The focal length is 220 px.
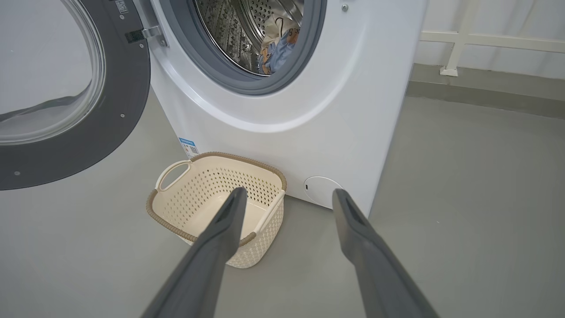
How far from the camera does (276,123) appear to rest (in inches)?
17.89

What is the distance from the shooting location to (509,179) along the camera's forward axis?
56.3 centimetres

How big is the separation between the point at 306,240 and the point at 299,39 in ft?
1.307

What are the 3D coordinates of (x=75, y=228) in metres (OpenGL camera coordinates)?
(-0.579, -0.197, -0.584)

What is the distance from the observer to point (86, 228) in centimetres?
58.1

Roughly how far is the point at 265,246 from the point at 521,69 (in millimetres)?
1237

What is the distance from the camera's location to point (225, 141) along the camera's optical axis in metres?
0.555

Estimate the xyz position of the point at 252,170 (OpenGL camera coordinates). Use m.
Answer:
(-0.077, -0.031, -0.545)

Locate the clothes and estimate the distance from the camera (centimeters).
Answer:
(276, 46), 47.7 centimeters

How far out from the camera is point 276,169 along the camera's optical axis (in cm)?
49.9

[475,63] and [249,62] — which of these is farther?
[475,63]

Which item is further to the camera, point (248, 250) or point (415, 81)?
point (415, 81)

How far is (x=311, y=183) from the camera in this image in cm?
50.1

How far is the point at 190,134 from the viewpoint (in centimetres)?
60.8

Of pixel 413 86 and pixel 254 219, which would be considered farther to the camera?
pixel 413 86

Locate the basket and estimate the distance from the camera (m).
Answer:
(207, 190), 0.599 m

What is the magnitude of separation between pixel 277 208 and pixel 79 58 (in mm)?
434

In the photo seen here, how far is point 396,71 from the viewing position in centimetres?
28.0

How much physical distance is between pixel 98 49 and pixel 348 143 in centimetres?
46.5
